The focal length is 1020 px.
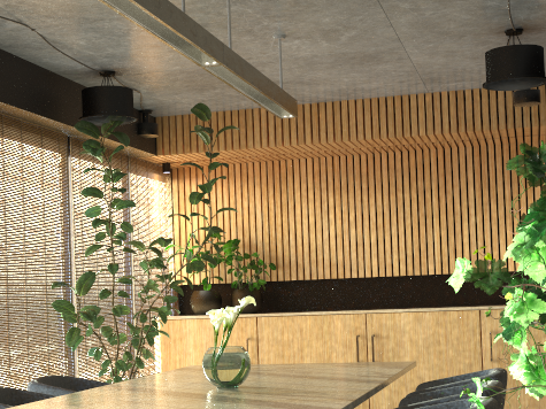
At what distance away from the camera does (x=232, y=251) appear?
38.6 ft

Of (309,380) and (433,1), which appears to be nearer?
(309,380)

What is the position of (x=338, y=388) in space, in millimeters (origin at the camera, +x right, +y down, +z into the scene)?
(371, 1045, 5730)

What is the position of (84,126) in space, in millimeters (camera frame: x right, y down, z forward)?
(-1631, -668, 8834)

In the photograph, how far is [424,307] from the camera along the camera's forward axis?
38.1 feet

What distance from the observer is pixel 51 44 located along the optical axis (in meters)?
7.90

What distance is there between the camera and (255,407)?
4932 millimetres

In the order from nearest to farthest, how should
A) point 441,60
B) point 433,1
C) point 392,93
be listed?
point 433,1, point 441,60, point 392,93

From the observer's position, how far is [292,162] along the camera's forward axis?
39.7 ft

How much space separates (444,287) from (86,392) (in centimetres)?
644

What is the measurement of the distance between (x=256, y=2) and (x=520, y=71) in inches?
86.7

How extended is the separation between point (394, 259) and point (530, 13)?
14.8ft

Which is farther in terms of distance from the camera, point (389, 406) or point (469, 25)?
point (389, 406)

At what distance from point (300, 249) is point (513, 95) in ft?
10.6

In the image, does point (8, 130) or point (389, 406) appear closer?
point (8, 130)

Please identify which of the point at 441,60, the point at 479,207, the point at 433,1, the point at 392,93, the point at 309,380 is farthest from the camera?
the point at 479,207

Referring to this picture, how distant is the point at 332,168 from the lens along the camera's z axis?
1198 cm

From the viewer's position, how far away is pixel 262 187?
1215cm

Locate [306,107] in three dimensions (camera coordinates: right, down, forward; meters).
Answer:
(0.35, -1.03, 10.92)

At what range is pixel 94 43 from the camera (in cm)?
803

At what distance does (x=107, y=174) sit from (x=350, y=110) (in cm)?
271

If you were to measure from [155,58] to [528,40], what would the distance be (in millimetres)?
3090

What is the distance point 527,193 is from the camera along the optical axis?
11581 mm
